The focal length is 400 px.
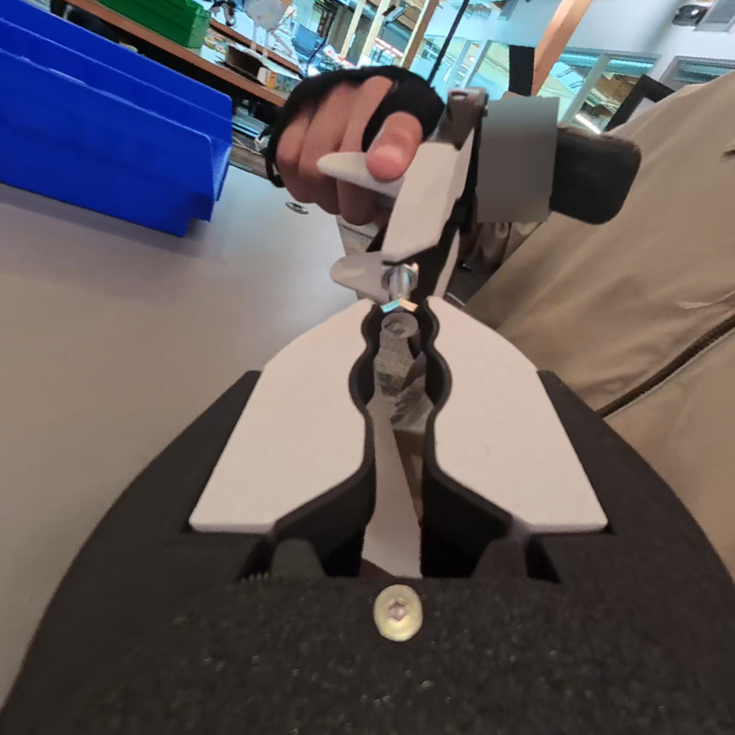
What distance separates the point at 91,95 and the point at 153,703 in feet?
1.266

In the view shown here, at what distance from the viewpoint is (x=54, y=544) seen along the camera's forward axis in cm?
18.2

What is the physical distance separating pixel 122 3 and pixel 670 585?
1894 mm

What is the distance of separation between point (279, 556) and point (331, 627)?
14 mm

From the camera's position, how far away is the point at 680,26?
3.189 metres

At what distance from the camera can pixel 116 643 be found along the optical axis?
5.6cm

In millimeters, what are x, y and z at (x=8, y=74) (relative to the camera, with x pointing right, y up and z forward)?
(-244, 204, 286)

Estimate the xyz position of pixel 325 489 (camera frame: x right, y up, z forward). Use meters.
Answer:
(-0.006, -0.020, 0.071)

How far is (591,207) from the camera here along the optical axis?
207 mm

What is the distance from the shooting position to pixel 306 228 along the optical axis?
54.6 cm

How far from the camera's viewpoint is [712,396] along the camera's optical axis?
0.221 meters

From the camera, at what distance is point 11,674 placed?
152mm

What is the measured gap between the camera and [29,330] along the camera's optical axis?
0.828 ft

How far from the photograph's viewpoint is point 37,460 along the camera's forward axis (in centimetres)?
20.3

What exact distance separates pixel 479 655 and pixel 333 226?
60.6 centimetres

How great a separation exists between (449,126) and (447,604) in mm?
164

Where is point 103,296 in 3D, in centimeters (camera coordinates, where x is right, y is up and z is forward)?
(-18.0, 5.2, 29.5)
